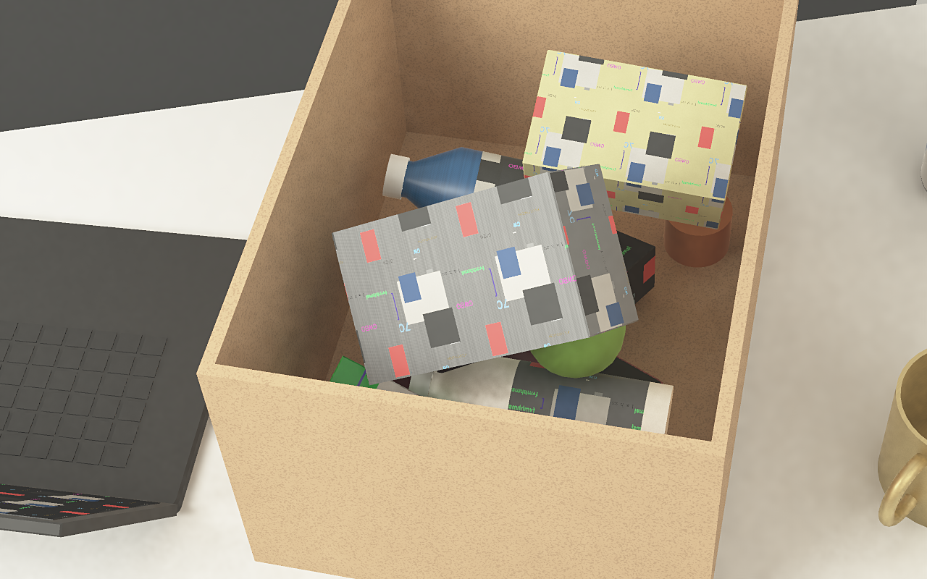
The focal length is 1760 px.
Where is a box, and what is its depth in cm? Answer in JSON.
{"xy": [486, 275], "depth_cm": 102.5}
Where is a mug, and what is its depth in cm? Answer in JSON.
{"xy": [906, 449], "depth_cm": 111.7}
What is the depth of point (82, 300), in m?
1.300
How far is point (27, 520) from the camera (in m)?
0.979
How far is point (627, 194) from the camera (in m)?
1.156
